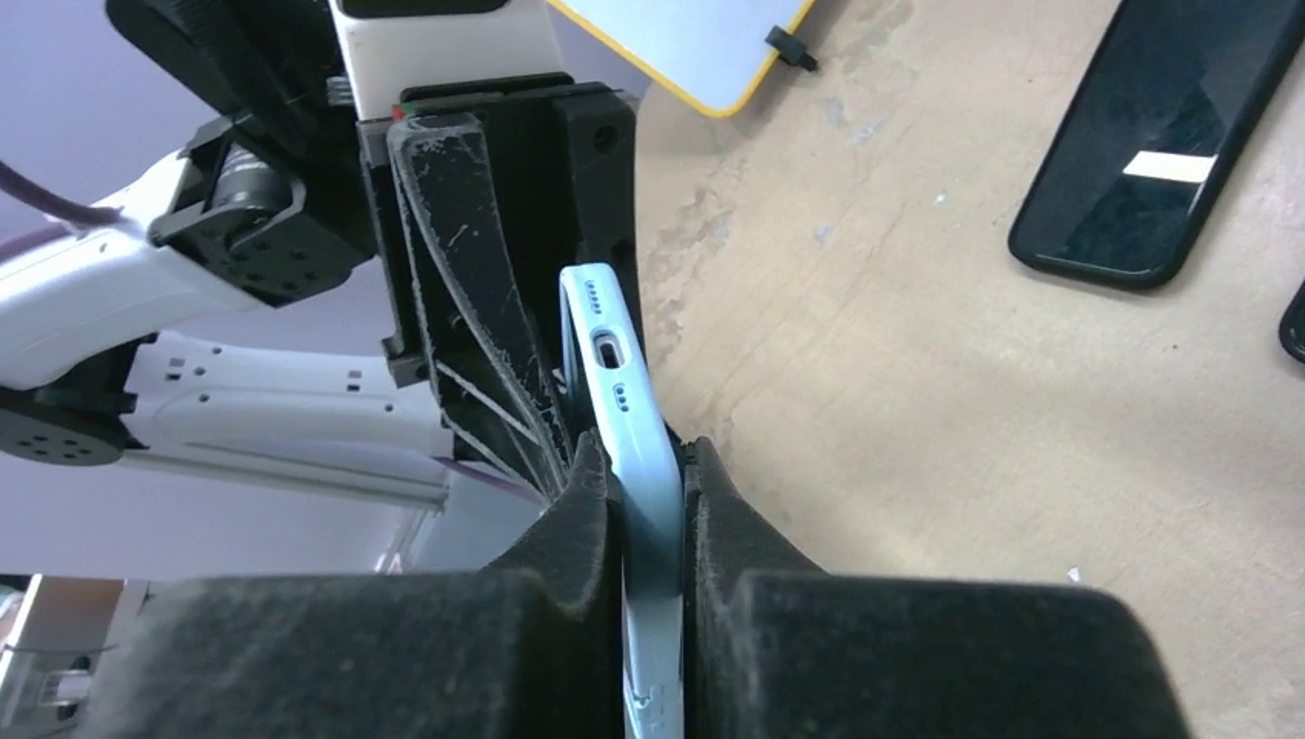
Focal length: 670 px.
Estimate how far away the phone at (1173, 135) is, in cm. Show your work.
True size ≈ 7.8 cm
Edge pixels: (1079, 89), (1232, 165)
Size in pixels = √((1232 - 1079)² + (165 - 89)²) = 171 px
Depth = focal length × true size / size in pixels = 670 × 7.8 / 171 = 30.6 cm
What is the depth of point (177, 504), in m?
0.826
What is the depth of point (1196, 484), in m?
0.256
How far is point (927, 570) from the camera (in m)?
0.334
